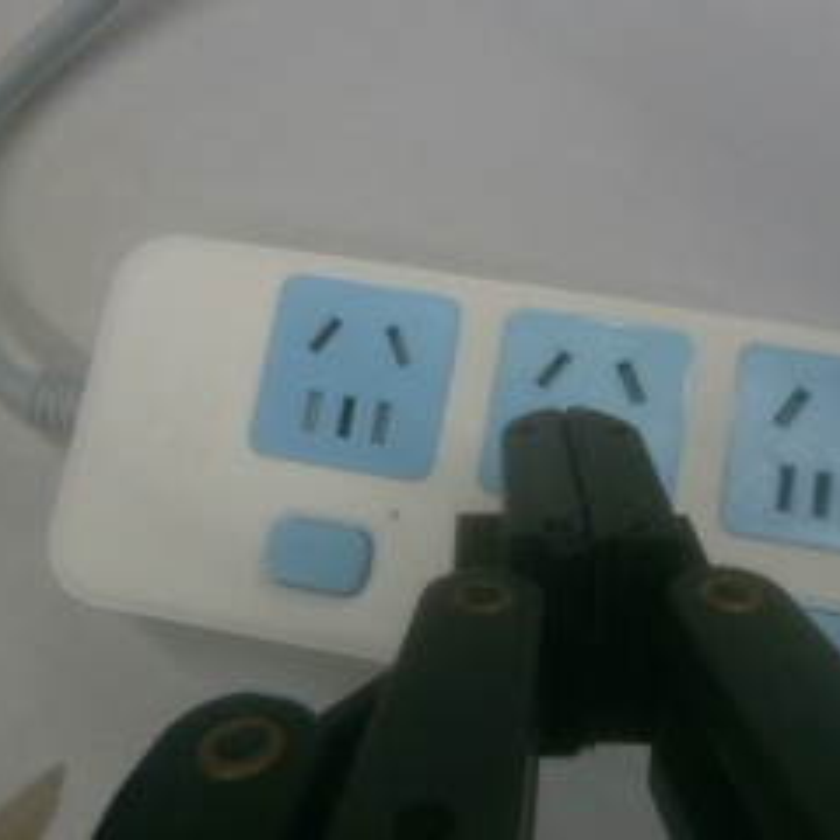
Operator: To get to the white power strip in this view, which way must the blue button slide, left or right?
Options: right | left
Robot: left
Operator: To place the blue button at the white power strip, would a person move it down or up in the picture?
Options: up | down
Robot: up
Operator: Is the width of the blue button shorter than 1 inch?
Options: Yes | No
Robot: Yes
